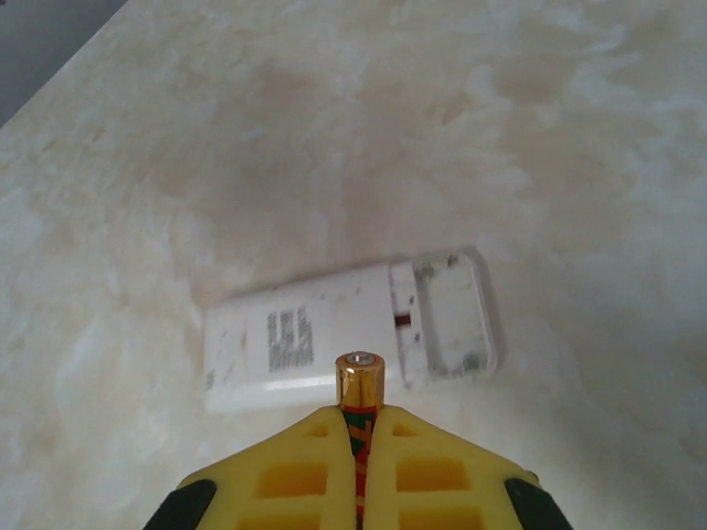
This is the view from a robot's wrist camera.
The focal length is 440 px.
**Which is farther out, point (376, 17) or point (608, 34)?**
Point (376, 17), I'd say.

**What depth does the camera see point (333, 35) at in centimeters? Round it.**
Roughly 28 centimeters.

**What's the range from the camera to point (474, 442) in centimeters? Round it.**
Approximately 17 centimeters.

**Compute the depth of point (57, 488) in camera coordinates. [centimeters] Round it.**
Depth: 22 centimeters.

